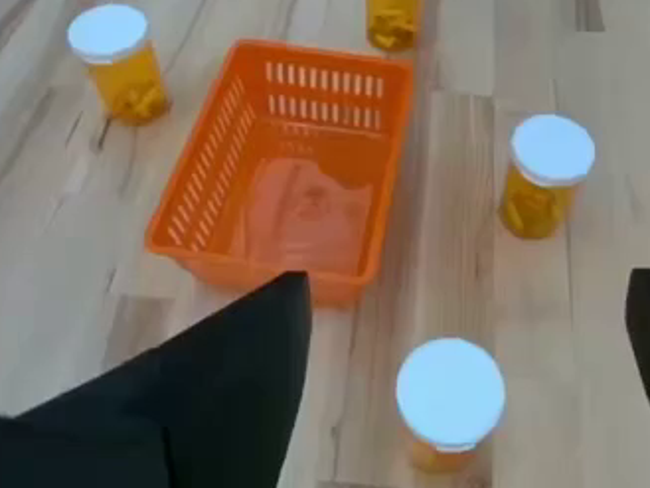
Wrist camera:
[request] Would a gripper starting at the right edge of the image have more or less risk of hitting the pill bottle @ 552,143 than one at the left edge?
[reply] more
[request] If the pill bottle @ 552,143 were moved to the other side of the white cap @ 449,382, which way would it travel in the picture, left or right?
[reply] left
